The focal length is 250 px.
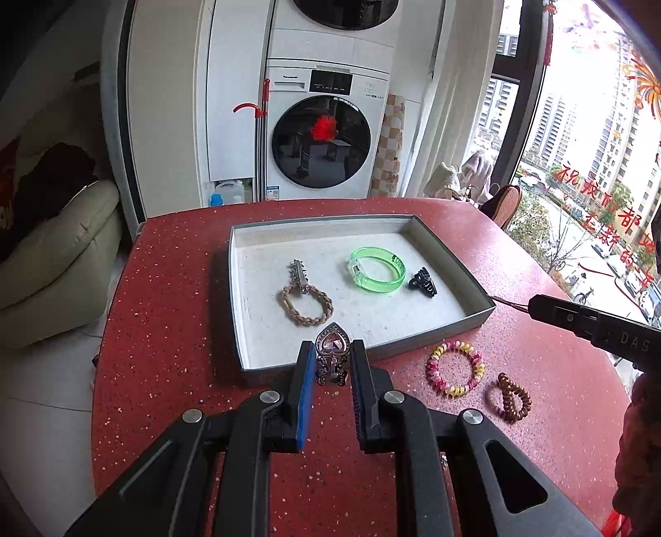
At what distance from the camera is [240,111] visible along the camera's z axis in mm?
902

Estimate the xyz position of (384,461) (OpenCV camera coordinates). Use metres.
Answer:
(0.042, 0.147, 0.169)

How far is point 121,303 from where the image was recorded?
0.241 meters

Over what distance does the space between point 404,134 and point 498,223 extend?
2.836 feet

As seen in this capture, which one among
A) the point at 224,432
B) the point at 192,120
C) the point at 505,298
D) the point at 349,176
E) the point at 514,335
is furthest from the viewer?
the point at 349,176

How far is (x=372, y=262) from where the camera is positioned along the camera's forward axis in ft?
1.137

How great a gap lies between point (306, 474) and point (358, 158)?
134.2cm

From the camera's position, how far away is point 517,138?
0.812 metres

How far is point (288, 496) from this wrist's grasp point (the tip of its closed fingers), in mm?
132

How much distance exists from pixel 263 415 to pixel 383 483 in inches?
6.36

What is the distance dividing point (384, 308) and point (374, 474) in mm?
180

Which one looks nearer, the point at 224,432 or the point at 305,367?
the point at 224,432

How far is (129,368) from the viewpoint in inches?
7.44

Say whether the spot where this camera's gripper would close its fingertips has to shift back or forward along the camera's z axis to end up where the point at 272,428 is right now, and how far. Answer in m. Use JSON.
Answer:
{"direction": "back", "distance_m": 0.065}

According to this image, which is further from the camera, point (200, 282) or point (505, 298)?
point (505, 298)

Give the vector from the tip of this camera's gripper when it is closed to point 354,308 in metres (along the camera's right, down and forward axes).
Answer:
(0.024, -0.006, 0.153)

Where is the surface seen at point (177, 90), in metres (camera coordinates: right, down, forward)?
(-0.511, -0.628, 0.534)

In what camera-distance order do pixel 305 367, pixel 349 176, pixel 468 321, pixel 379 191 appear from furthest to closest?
1. pixel 379 191
2. pixel 349 176
3. pixel 468 321
4. pixel 305 367

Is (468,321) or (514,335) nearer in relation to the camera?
(468,321)

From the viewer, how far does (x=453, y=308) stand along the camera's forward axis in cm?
30.2

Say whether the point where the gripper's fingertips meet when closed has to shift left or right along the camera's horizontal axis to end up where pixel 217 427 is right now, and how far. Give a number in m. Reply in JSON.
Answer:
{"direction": "left", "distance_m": 0.036}

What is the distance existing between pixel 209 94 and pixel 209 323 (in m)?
1.104

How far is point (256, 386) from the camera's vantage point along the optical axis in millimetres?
203

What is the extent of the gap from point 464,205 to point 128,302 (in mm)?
720

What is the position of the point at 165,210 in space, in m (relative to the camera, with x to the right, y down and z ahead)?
(-0.669, -0.288, 0.824)

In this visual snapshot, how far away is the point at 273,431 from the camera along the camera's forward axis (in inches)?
2.51

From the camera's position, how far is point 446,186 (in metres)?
0.851
